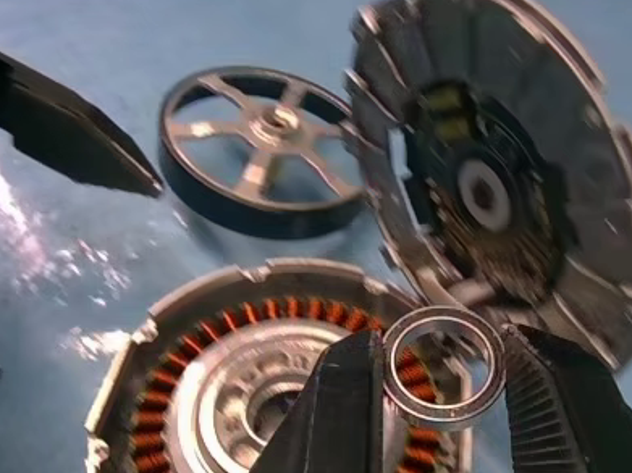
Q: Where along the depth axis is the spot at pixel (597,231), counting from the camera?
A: 10.9 cm
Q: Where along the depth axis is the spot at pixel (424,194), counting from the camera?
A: 16.2 cm
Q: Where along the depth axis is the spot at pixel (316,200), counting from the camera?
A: 27.0 cm
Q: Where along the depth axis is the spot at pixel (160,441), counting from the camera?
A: 16.3 cm
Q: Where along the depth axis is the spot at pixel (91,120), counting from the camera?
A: 20.7 cm
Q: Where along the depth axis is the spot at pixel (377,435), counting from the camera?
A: 7.3 cm
